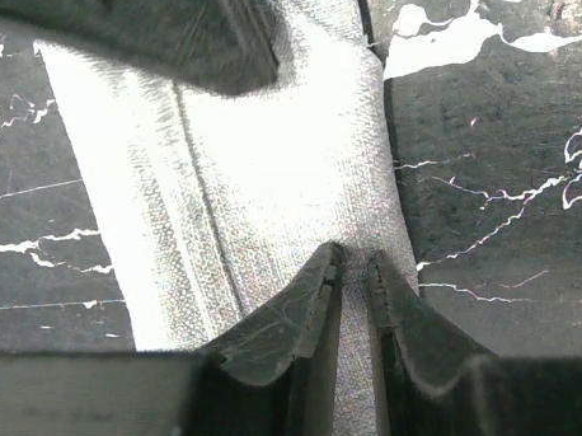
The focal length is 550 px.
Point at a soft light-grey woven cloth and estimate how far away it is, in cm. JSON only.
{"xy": [230, 181], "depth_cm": 15.6}
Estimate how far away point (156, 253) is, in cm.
16.3
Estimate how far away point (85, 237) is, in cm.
16.8
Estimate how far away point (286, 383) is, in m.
0.062
